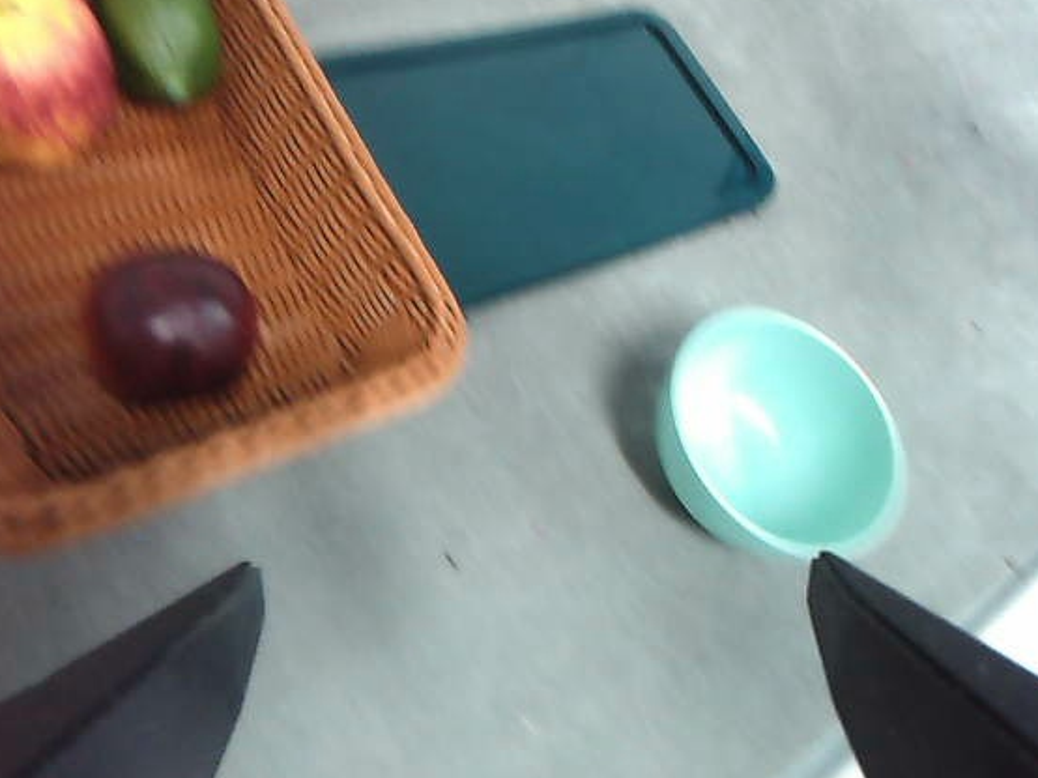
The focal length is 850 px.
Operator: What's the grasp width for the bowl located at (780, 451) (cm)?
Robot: 12.0 cm
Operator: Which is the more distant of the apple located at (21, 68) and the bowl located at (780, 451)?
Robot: the bowl
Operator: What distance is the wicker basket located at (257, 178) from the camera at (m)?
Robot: 0.405 m
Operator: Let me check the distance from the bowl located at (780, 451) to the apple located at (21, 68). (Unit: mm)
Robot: 380 mm
